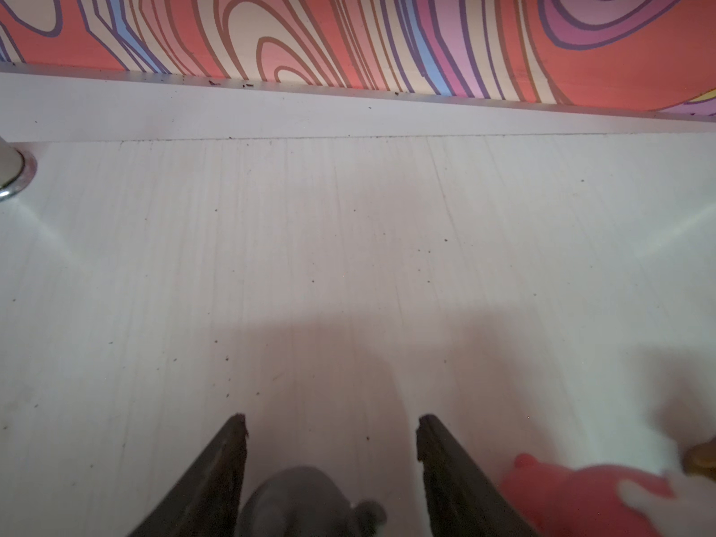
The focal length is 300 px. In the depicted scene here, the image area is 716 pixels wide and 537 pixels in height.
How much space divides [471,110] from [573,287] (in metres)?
0.219

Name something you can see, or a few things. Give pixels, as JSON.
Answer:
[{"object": "rounded grey figurine", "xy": [300, 500]}]

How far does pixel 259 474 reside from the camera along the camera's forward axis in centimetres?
9.7

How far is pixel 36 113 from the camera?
0.219m

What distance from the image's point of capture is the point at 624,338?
14.1 cm

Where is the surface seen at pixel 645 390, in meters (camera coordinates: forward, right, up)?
(0.133, 0.114, -0.046)

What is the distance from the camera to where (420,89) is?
32.5 centimetres

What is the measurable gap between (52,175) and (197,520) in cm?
15.6

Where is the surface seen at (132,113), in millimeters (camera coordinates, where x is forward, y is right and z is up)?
(234, -190, 122)

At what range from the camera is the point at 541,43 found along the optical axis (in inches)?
11.84

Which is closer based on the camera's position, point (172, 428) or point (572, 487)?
point (572, 487)

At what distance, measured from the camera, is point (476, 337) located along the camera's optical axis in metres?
0.130

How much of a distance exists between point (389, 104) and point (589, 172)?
174 mm

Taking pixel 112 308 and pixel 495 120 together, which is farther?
pixel 495 120

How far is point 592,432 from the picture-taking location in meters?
0.122

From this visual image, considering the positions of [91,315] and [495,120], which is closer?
[91,315]

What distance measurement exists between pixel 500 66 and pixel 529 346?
0.968 feet

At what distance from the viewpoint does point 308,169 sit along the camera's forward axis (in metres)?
0.153
